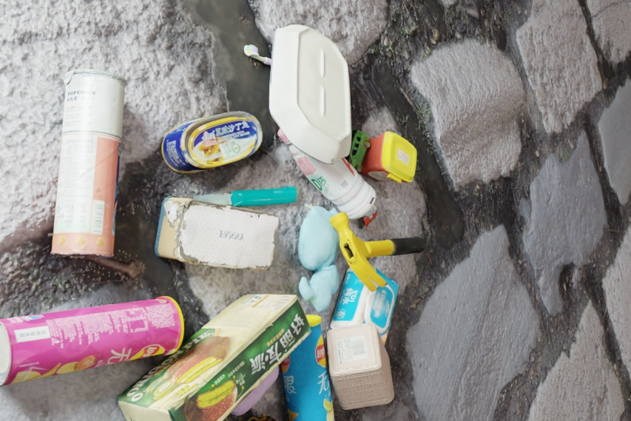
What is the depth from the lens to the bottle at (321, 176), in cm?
110.3
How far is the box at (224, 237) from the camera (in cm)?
93.3
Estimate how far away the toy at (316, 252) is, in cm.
108.0
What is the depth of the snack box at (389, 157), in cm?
121.6
